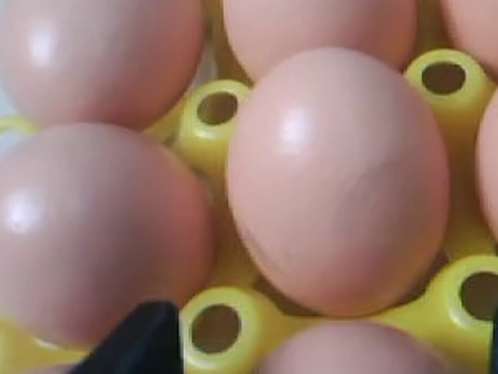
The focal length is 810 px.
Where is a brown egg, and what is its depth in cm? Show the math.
Position in the image: (336, 171)
Edge pixels: (227, 182), (447, 182)
Apparent size = 447 - 227 = 220 px
Actual size ≈ 4.0 cm
Distance from the camera = focal length × actual size / apparent size = 810 × 4.0 / 220 = 14.7 cm
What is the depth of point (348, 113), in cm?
13.9
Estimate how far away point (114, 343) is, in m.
0.101
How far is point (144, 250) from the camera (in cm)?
14.3
